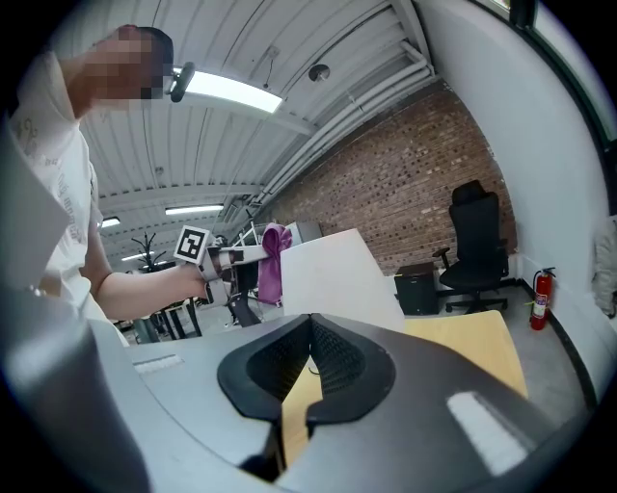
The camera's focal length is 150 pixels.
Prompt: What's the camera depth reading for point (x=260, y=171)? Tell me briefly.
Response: Roughly 2.83 metres.

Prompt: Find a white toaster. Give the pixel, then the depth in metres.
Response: This photo doesn't show any white toaster.

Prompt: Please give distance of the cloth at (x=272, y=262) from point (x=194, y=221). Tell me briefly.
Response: It's about 4.81 metres.

